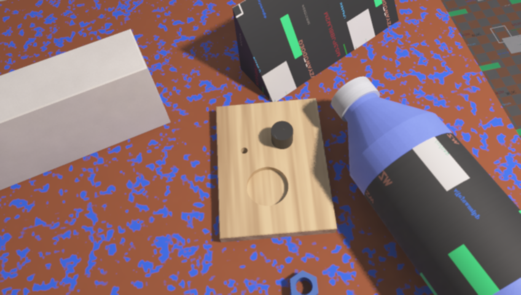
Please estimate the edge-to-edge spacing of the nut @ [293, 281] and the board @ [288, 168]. 1 inch
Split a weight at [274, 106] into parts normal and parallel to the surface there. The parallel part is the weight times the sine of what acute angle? 0 deg
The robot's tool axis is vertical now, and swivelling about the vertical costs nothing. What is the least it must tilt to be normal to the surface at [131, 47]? 0 deg
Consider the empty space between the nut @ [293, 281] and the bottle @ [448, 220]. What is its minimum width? 2 inches
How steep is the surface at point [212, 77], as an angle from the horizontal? 0 deg
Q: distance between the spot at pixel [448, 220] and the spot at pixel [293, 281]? 4 inches
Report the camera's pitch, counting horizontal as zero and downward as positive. 62 deg
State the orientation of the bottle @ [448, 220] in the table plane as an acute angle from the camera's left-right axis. 62 deg
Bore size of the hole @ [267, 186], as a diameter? 1 inch
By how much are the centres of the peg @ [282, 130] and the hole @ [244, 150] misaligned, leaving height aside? 1 inch
